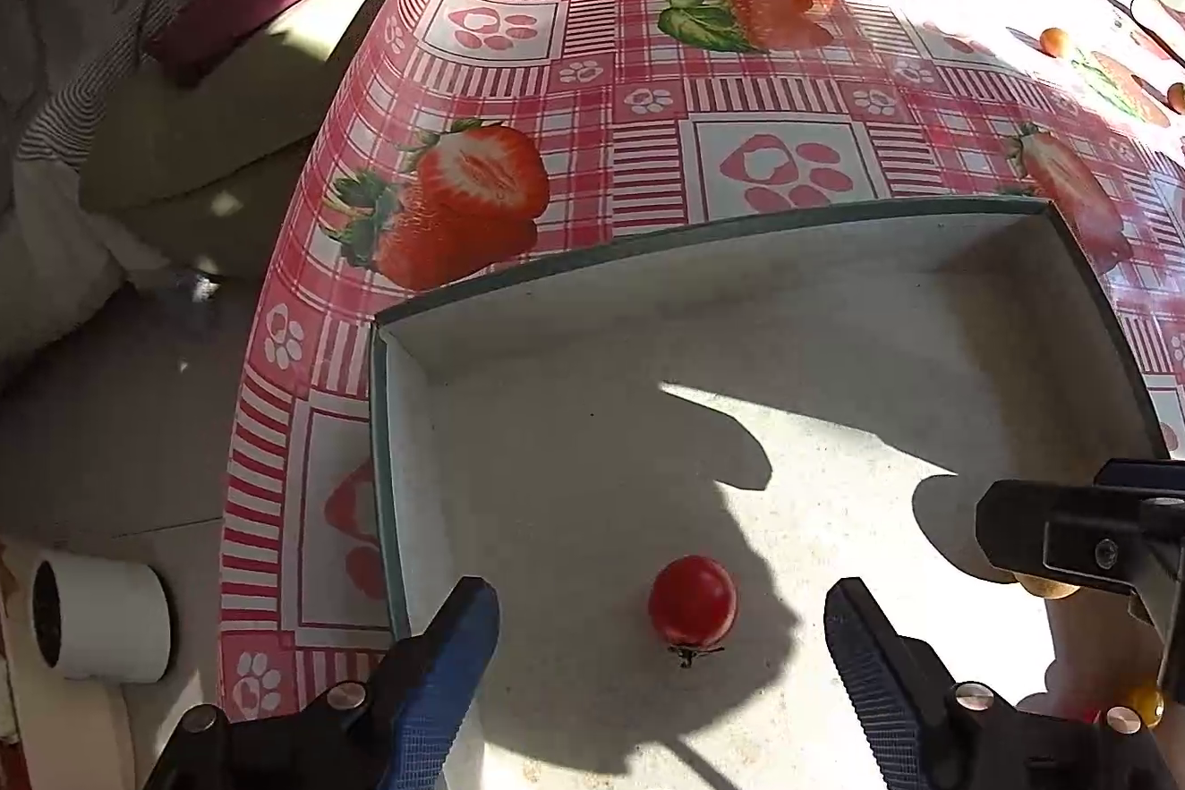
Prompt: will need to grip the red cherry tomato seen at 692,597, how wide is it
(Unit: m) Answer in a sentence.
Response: The width of the red cherry tomato seen at 692,597 is 0.021 metres.

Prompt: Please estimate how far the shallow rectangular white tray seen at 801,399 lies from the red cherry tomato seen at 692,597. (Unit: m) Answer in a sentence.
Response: Measured in 3D, the distance from the shallow rectangular white tray seen at 801,399 to the red cherry tomato seen at 692,597 is 0.066 metres.

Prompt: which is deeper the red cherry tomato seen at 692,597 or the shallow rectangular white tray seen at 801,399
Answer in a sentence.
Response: Of the red cherry tomato seen at 692,597 and the shallow rectangular white tray seen at 801,399, the more distant from the viewpoint is the shallow rectangular white tray.

